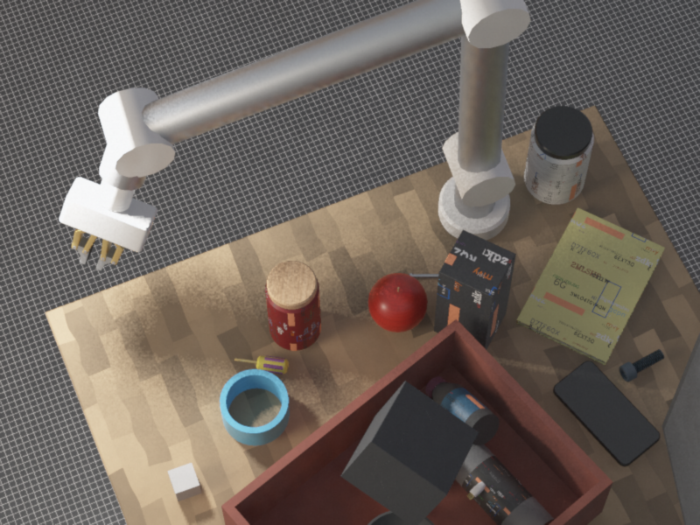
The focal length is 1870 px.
the spot at (234, 201) distance to camera (m)	3.7
the jar @ (293, 305) camera range (m)	2.5
the bolt @ (640, 365) depth (m)	2.6
farther target (the spot at (400, 27), the spot at (591, 220))	spot at (591, 220)
straight-line distance the book @ (591, 286) to the phone @ (606, 413) (m)	0.2
the book @ (591, 286) camera distance (m)	2.6
